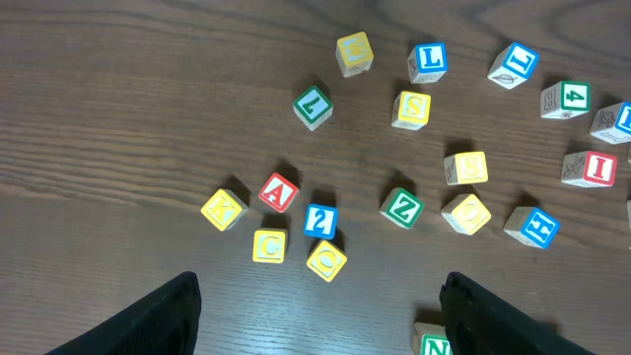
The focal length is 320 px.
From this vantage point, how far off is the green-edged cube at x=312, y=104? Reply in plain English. The z-distance from the camera to the green-edged cube at x=312, y=104 is 0.319 metres.
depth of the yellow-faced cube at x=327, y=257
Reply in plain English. The range from the camera to the yellow-faced cube at x=327, y=257 is 0.307 metres.
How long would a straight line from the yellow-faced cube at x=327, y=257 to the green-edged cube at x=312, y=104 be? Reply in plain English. In the real scene, the yellow-faced cube at x=327, y=257 and the green-edged cube at x=312, y=104 are separated by 0.151 metres, point to point.
